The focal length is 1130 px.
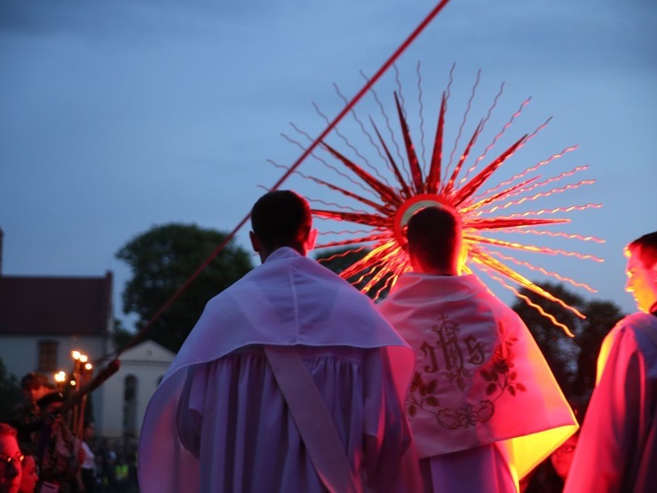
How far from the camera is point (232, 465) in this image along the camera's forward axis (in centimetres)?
419

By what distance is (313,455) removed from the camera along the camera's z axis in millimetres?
4058

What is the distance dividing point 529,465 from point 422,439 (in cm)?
56

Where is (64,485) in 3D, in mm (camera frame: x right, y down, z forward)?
(-1943, 1758, 8276)

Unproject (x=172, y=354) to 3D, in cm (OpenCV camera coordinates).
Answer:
(-914, 634, 6613)

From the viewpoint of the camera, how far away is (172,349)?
66.1m

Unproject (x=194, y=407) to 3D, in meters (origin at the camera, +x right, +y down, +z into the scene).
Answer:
(-0.51, 0.61, 4.27)

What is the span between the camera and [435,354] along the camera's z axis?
16.5ft

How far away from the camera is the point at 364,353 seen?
4243 millimetres

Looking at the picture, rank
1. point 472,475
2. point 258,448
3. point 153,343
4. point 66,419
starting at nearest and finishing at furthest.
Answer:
1. point 258,448
2. point 472,475
3. point 66,419
4. point 153,343

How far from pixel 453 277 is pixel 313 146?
1.16 metres

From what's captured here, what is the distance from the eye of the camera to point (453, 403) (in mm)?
4972

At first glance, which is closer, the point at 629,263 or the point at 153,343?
the point at 629,263

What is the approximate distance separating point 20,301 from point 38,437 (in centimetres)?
7412

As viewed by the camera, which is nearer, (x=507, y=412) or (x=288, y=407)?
(x=288, y=407)

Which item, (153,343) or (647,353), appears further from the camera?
(153,343)

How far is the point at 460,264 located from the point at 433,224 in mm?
525

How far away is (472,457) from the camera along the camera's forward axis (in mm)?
4918

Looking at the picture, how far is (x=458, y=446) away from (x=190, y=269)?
2193 inches

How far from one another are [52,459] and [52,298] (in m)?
73.6

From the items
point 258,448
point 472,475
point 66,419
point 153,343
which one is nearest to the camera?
point 258,448

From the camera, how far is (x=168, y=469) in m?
4.51

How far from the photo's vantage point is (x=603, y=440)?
4.55 metres
